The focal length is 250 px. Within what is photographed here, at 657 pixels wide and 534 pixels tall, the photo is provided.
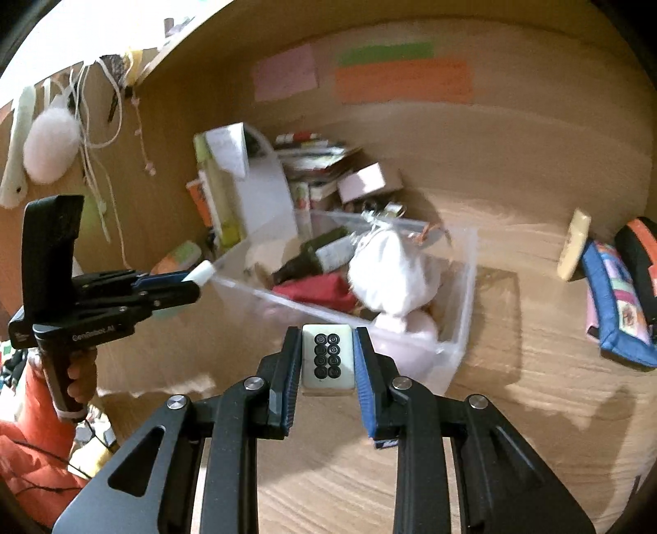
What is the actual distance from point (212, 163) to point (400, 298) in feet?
1.159

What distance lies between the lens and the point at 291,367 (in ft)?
0.287

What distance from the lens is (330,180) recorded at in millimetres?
346

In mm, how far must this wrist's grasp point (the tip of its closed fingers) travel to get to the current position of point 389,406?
63

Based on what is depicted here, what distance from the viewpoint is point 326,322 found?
189mm

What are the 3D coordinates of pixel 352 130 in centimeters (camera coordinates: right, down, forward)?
(4.5, -22.9, 35.8)

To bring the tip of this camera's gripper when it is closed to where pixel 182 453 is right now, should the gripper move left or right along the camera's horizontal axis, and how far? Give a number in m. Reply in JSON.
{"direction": "left", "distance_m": 0.039}

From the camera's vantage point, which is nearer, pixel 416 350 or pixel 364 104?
pixel 416 350

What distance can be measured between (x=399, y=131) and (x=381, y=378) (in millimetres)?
356

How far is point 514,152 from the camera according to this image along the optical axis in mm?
241

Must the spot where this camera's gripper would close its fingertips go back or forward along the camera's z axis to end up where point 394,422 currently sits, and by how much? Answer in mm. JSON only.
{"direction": "back", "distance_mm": 67}

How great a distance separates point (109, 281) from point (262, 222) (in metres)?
0.275

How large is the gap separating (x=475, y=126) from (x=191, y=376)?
467 millimetres

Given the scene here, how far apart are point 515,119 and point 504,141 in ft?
0.125

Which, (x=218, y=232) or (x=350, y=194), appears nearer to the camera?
(x=350, y=194)

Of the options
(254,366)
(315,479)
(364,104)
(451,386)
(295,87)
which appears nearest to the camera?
(315,479)

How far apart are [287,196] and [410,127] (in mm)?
208

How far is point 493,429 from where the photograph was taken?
0.050m

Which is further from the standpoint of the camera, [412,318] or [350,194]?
[350,194]

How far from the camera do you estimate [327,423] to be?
0.181 m

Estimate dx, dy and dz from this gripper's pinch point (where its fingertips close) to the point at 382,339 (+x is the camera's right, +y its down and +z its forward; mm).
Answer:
(37, 7, 34)

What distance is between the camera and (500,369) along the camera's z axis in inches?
7.22

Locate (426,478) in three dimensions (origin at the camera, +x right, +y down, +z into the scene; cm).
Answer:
(2.2, 4.5, 3.9)

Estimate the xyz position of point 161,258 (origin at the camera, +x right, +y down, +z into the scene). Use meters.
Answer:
(-0.309, -0.029, 0.408)

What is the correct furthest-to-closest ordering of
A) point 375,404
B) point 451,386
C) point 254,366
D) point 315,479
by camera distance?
1. point 254,366
2. point 451,386
3. point 315,479
4. point 375,404

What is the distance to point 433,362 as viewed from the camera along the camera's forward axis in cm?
15.0

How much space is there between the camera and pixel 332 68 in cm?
30.4
